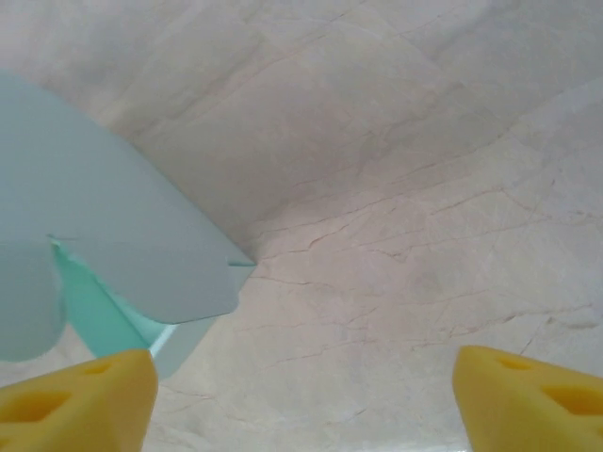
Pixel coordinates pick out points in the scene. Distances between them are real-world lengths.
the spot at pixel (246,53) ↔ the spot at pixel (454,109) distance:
149 millimetres
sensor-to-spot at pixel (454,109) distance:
210 millimetres
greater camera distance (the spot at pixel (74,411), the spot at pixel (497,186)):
the spot at pixel (497,186)
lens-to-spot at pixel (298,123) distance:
244 millimetres
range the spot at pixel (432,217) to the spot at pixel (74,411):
188 millimetres
